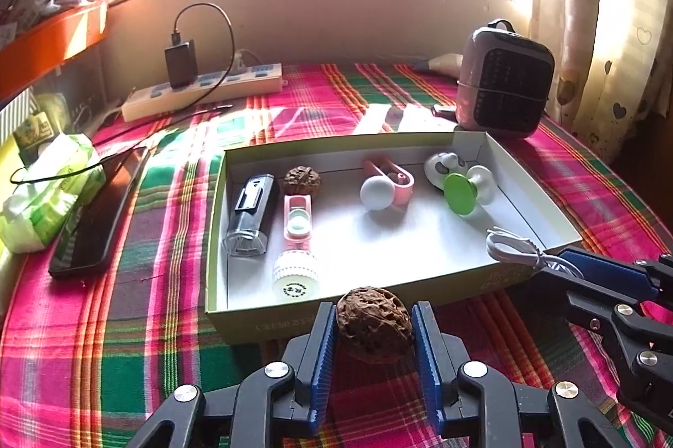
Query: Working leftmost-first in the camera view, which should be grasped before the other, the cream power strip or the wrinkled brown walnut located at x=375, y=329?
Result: The cream power strip
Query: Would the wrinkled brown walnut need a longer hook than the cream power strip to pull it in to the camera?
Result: No
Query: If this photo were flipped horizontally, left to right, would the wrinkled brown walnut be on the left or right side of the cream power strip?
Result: Left
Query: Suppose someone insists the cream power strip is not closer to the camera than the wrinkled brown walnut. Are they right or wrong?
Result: Right
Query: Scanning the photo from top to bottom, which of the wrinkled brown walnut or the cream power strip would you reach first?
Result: The cream power strip
